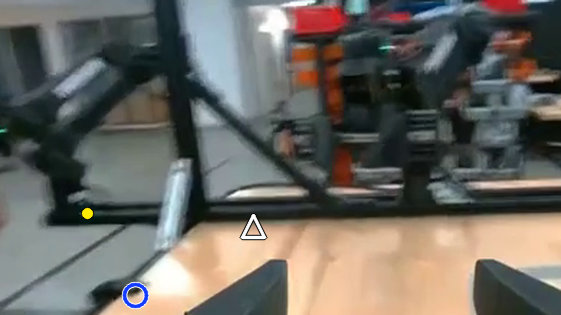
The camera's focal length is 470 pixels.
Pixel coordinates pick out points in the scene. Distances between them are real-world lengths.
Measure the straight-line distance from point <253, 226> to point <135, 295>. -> 228 mm.
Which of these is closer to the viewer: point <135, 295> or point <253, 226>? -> Point <135, 295>.
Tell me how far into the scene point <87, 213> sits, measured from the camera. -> 832 mm.
